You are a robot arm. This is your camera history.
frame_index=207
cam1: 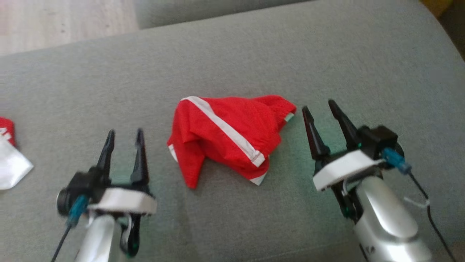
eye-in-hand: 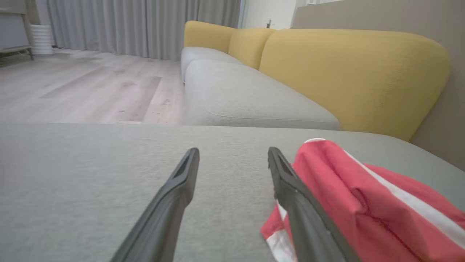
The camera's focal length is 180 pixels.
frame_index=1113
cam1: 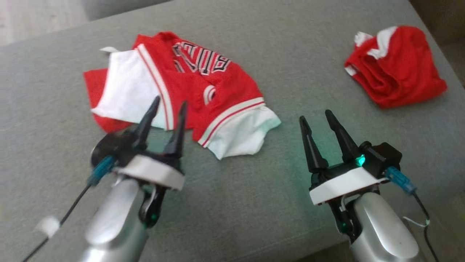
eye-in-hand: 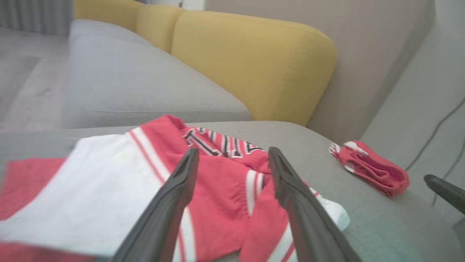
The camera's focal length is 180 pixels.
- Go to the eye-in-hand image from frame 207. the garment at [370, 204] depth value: 128 millimeters
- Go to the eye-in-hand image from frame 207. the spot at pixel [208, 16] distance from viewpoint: 3063 millimeters
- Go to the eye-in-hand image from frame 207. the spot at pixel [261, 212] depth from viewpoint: 186 millimeters
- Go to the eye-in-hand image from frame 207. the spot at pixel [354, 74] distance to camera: 684 millimeters
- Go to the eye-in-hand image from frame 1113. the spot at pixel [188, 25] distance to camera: 1139 millimeters
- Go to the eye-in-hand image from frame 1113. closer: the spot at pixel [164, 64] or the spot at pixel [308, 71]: The spot at pixel [308, 71]
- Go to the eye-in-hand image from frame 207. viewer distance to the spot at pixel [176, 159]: 244 millimeters
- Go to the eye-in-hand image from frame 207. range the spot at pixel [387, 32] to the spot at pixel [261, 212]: 840 millimeters
